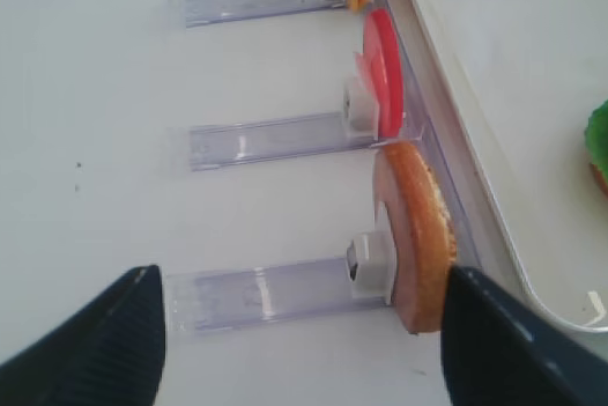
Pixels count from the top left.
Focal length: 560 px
### How far would the fingers have to move in a straight line to touch the tray near (542,12)?
[A] 23 cm
[B] 13 cm
[C] 42 cm
C

### tcp to the outer slice near (406,187) along the approach axis, how far
[A] 46 cm
[B] 13 cm
[C] 7 cm
[D] 24 cm
B

### How far does the camera sit from the lettuce leaf near (601,131)?
[A] 24 cm
[B] 36 cm
B

### The lettuce leaf near (601,131) sideways from the fingers: how far?
[A] right 19 cm
[B] left 19 cm
A

### Gripper aimed at the outer slice near (406,187), within 4 cm?
[A] Yes
[B] No
B

